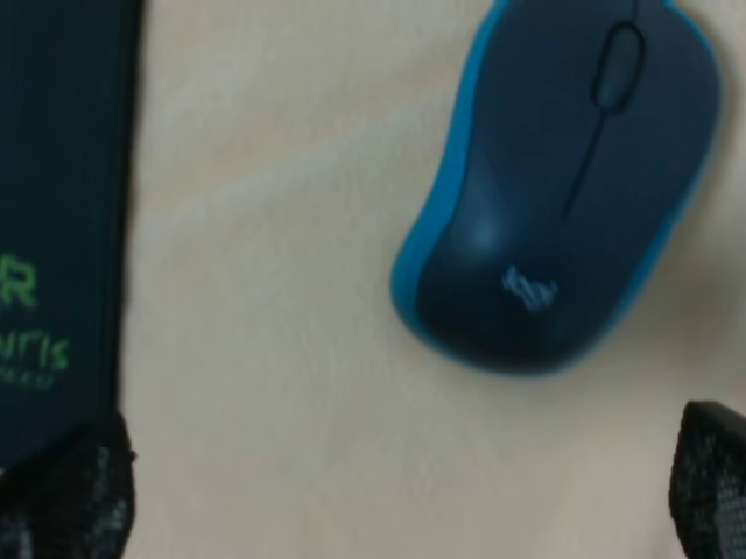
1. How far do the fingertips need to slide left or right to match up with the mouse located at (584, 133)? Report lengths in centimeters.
3.9 to the right
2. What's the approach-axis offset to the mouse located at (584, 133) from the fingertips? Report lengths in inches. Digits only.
1.8
